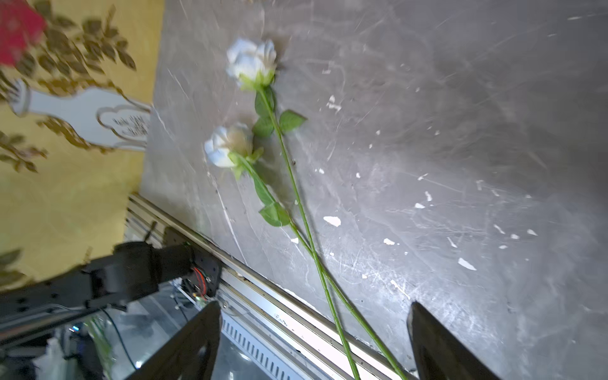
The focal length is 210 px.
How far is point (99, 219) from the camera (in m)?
0.557
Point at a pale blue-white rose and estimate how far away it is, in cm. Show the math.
Pixel: (233, 139)
Edge pixels: (205, 150), (252, 141)
Apparent span = √((252 - 205)² + (150 - 141)²) = 48 px
Physical span ≈ 7.5 cm
Distance = focal length · physical span / apparent span = 210 · 7.5 / 48 = 32.8 cm
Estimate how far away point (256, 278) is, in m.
0.365
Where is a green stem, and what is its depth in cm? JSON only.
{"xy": [260, 91], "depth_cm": 34.6}
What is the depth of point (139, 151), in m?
0.588
